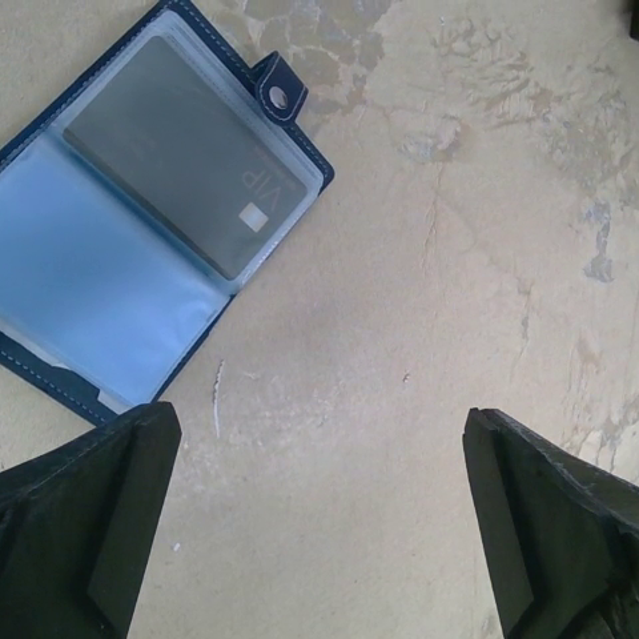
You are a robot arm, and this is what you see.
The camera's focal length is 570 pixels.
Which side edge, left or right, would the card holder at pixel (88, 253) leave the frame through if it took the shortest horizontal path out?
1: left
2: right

1: left

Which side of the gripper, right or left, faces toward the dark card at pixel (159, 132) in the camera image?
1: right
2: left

2: left

